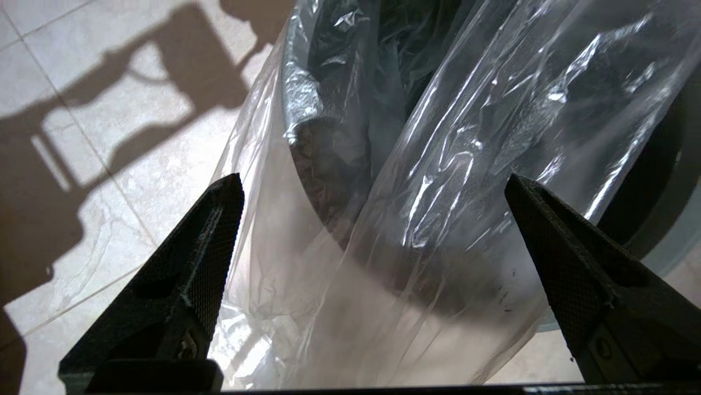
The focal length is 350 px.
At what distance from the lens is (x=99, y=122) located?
0.43m

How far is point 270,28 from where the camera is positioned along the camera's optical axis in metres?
0.45

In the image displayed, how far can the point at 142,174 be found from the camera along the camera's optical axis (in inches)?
17.25

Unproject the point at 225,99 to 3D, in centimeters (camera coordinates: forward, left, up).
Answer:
(44.6, 15.9, 12.6)

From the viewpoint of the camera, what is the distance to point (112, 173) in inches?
17.14

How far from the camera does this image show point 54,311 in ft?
1.41

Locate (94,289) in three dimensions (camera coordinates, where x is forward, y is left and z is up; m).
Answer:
(0.434, 0.319, -0.112)

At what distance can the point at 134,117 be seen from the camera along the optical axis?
0.44 m

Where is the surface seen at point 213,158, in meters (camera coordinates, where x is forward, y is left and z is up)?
(0.445, 0.174, 0.051)

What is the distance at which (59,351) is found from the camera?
0.43 m

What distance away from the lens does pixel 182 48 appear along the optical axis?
44.1cm

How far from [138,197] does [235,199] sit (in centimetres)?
40.2

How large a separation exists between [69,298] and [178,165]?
0.688 ft

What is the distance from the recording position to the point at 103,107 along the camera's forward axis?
0.43m

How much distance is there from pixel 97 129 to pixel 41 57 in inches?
4.26

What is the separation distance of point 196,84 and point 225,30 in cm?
7.8

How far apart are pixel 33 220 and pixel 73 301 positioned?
110 millimetres

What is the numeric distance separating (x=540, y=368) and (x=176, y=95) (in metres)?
0.60
